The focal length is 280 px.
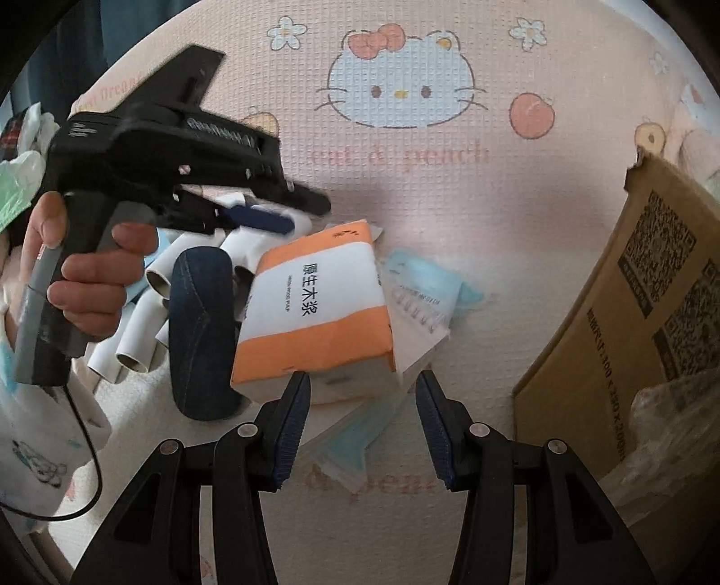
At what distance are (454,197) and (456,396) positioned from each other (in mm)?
260

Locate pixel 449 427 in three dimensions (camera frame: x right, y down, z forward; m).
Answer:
(0.029, 0.040, 0.079)

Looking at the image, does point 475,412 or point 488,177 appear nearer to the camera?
point 475,412

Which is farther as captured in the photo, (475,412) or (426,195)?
(426,195)

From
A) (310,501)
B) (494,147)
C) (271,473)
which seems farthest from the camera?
(494,147)

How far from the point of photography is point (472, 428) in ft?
0.251

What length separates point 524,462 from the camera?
6.3 centimetres

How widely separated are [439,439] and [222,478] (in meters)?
0.066

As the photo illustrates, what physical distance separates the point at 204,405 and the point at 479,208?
39.6 centimetres

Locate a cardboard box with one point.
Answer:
(630,306)

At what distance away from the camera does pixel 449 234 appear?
1.116ft

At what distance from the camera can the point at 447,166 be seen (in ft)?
1.057

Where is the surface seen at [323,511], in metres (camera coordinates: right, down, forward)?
(-0.025, 0.147, 0.155)

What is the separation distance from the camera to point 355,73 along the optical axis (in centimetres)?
26.4

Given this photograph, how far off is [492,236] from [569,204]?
13.6 cm

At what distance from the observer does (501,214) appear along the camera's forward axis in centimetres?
33.2

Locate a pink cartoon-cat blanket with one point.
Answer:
[450, 189]

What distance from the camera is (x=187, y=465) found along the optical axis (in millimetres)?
63

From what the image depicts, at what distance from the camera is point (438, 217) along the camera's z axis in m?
0.351
